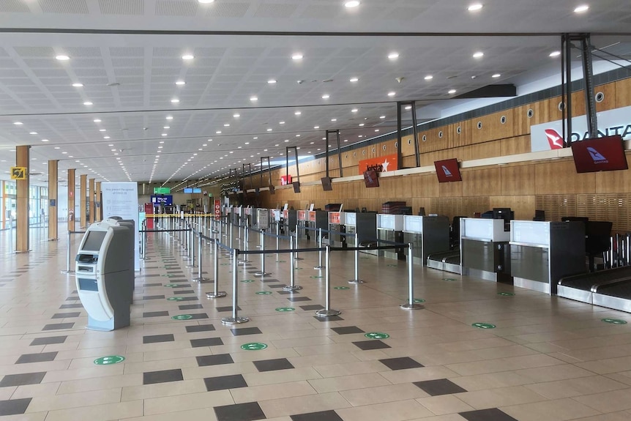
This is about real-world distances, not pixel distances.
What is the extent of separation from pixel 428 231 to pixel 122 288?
9.04 m

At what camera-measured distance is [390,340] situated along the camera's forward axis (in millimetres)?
5711

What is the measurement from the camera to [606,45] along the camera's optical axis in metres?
9.20

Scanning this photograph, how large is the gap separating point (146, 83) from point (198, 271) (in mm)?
4583

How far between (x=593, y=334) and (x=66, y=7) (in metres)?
8.12

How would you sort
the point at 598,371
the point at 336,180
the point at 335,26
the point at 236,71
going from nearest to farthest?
1. the point at 598,371
2. the point at 335,26
3. the point at 236,71
4. the point at 336,180

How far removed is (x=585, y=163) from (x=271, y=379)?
738 cm

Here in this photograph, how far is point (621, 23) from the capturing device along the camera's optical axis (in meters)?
7.82

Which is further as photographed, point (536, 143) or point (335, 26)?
point (536, 143)

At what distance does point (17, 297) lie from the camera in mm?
8562

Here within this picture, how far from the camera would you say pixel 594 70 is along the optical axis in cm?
1117

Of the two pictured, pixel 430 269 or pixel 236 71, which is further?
pixel 430 269

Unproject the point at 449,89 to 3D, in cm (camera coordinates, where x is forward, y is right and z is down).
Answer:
(1274, 363, -326)

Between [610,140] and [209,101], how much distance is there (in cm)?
953

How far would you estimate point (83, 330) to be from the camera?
245 inches

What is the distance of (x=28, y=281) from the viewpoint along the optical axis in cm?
1052

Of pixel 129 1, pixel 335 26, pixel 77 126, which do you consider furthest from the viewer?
pixel 77 126

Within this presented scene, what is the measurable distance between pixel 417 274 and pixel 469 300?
3164mm

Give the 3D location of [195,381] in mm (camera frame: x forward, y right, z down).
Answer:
(4387, -1113, 1586)

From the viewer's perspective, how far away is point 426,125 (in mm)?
18344

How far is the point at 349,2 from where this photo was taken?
6.55 m

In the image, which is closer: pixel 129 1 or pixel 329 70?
pixel 129 1

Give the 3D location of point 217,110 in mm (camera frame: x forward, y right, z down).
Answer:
(14289, -2959, -3037)
